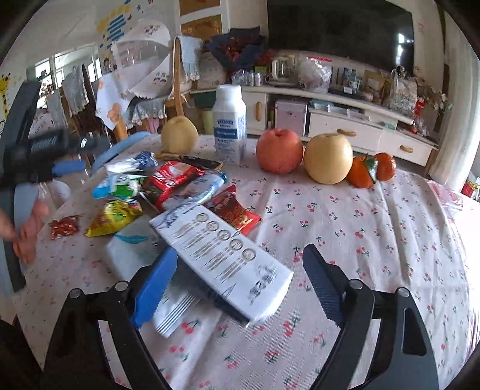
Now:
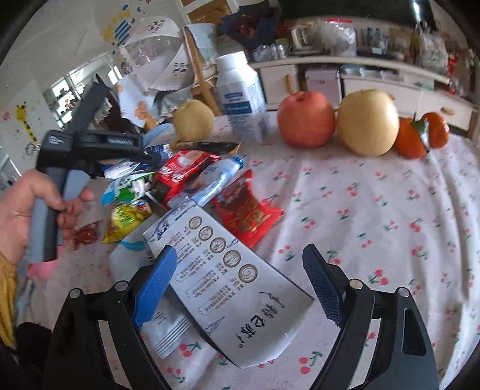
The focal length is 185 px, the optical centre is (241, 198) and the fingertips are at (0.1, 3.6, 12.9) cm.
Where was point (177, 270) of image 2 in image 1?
[190, 252]
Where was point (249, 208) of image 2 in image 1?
[237, 213]
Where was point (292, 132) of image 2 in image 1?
[268, 160]
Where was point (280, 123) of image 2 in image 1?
[258, 151]
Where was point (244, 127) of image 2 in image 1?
[227, 150]
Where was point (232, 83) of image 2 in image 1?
[227, 112]
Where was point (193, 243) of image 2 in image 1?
[202, 232]
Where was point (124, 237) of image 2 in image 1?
[119, 231]
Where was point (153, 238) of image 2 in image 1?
[162, 225]
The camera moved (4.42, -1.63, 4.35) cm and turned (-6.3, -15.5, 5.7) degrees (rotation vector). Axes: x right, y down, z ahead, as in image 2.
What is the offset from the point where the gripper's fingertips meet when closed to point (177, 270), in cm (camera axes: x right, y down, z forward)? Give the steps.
In image 1: (190, 252)
Lens distortion: large, but it mostly cancels out here
Corrected for the turn = (190, 252) rotated by (6.3, 15.5, -5.7) degrees = (246, 231)
Parallax in x = 246 − 177 = 69 px
Pixels from centre = 246 − 241 = 5 px
Depth = (focal length × move right − pixels from centre × move ahead) ÷ parallax = (185 × 4.42 − 5 × 4.35) ÷ 69 = (817.7 − 21.75) ÷ 69 = 795.95 ÷ 69 = 11.5 cm
Right of the camera ≈ -4.4 cm
Down from the camera ≈ 5.0 cm
Offset = (right, down, depth) − fingertips = (-4.4, 5.0, 11.5) − (0.1, 3.6, 12.9) = (-4.5, 1.4, -1.4) cm
Would the fingertips close on that exact spot? maybe
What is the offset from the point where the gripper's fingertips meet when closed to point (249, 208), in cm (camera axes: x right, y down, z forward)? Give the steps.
In image 1: (237, 213)
Lens distortion: small
Corrected for the turn = (237, 213) rotated by (6.3, 15.5, -5.7) degrees = (288, 190)
Parallax in x = 288 − 249 = 39 px
Pixels from centre = 288 − 241 = 47 px
Depth = (focal length × move right − pixels from centre × move ahead) ÷ parallax = (185 × 4.42 − 47 × 4.35) ÷ 39 = (817.7 − 204.45) ÷ 39 = 613.25 ÷ 39 = 15.7 cm
Right of the camera = (x − centre x) × depth ÷ focal length = (249 − 241) × 15.7 ÷ 185 = 0.7 cm
Down from the camera = (y − centre y) × depth ÷ focal length = (208 − 198) × 15.7 ÷ 185 = 0.8 cm
Offset = (right, down, depth) − fingertips = (0.7, 0.8, 15.7) − (0.1, 3.6, 12.9) = (0.6, -2.8, 2.8) cm
Would the fingertips close on that exact spot? no
